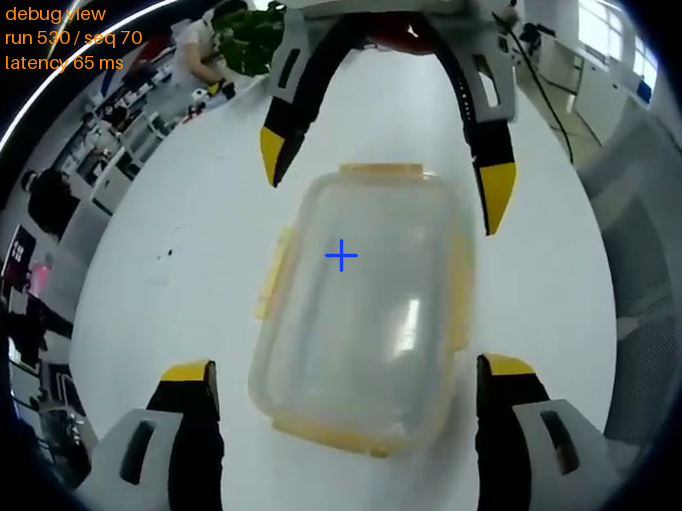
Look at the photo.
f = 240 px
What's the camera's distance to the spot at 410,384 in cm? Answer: Judging by eye, the spot at 410,384 is 15.3 centimeters from the camera.
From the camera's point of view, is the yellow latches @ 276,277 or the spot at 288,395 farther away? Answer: Between the yellow latches @ 276,277 and the spot at 288,395, the one that lies farther from the camera is the yellow latches @ 276,277.
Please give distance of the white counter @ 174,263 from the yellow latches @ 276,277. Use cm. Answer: As the crow flies, the white counter @ 174,263 to the yellow latches @ 276,277 is 19.4 centimeters.
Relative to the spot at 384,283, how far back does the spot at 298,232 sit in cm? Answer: Subtracting the depth of the spot at 384,283 from that of the spot at 298,232 gives 4.4 centimeters.
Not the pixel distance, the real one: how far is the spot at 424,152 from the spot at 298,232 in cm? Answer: The 3D distance between the spot at 424,152 and the spot at 298,232 comes to 18.1 centimeters.
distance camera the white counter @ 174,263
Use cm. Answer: The distance between the lens and the white counter @ 174,263 is 28.3 centimeters.
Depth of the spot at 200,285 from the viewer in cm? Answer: The spot at 200,285 has a depth from the camera of 24.9 centimeters.
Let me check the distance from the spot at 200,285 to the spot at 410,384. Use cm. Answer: In the real scene, the spot at 200,285 and the spot at 410,384 are separated by 25.0 centimeters, point to point.
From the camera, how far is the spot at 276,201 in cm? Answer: From the lens, the spot at 276,201 is about 27.6 centimeters away.
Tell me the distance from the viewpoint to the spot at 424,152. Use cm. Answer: Along the camera's viewing axis, the spot at 424,152 is 25.7 centimeters out.
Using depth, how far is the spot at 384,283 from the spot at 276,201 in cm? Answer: As the crow flies, the spot at 384,283 to the spot at 276,201 is 16.8 centimeters.
